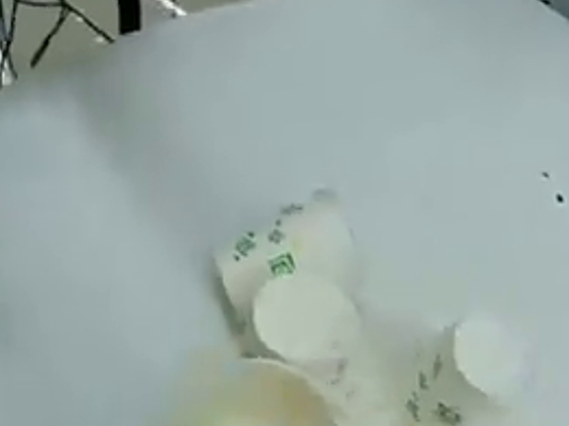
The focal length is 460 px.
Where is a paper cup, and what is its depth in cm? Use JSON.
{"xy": [307, 237], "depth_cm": 28.0}
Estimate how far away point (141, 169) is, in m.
0.374
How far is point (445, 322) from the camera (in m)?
0.329
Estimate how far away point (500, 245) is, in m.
0.383
